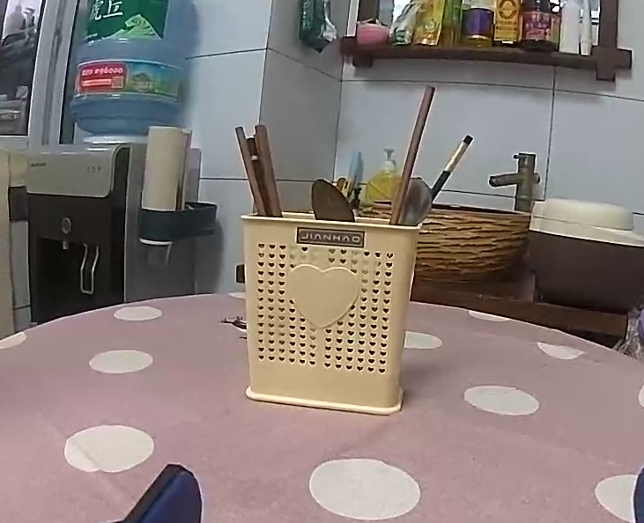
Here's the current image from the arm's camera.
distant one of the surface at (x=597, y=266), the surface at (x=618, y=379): the surface at (x=597, y=266)
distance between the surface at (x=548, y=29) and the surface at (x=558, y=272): 26.3 inches
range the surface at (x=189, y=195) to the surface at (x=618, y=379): 40.2 inches
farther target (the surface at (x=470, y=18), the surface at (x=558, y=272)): the surface at (x=470, y=18)
